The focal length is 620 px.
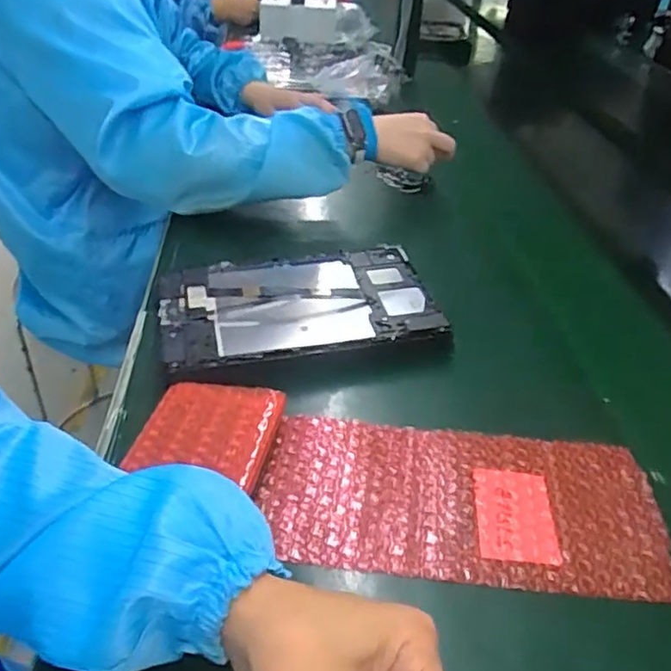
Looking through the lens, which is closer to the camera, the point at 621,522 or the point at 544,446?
the point at 621,522

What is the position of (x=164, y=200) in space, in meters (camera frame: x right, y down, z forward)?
(-0.186, -0.148, 0.685)

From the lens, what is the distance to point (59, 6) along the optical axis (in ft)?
2.220

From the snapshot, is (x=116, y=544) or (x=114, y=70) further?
(x=114, y=70)

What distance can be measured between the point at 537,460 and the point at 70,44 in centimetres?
63.4

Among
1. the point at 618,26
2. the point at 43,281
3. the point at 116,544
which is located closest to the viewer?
the point at 116,544

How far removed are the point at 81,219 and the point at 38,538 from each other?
675mm

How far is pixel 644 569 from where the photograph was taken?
0.368 meters

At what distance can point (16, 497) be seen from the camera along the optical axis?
11.67 inches

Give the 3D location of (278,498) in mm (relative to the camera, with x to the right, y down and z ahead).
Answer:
(-37, 107, 407)

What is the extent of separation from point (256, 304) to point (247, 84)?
56.7cm

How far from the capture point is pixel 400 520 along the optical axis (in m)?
0.395

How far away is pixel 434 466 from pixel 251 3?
1.392 meters

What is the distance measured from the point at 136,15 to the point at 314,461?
54.3cm

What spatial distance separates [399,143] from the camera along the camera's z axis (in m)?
0.712

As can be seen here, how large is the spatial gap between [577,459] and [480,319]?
53.9cm

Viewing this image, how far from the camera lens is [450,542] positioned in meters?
0.382

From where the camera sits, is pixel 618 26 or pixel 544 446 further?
pixel 618 26

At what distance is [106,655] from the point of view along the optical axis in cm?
25.9

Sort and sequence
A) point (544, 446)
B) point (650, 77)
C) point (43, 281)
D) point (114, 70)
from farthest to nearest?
point (650, 77)
point (43, 281)
point (114, 70)
point (544, 446)

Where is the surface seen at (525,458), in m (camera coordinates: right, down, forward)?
(0.134, 0.087, 0.434)

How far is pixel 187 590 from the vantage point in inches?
10.21

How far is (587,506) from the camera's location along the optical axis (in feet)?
1.333
